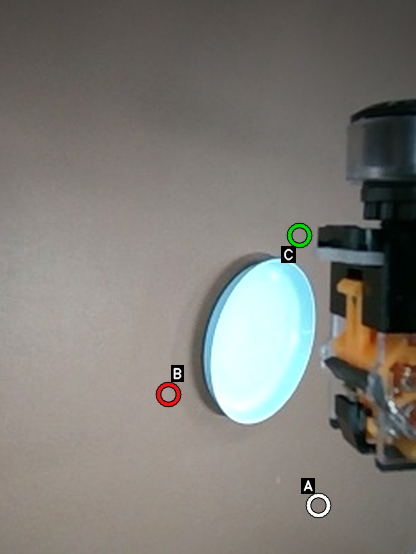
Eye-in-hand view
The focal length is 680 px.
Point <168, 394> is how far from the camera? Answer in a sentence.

It's about 0.697 m away.

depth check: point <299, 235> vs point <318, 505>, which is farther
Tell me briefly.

Point <318, 505>, I'd say.

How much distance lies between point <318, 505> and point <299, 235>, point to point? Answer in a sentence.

I'd say 0.406 m.

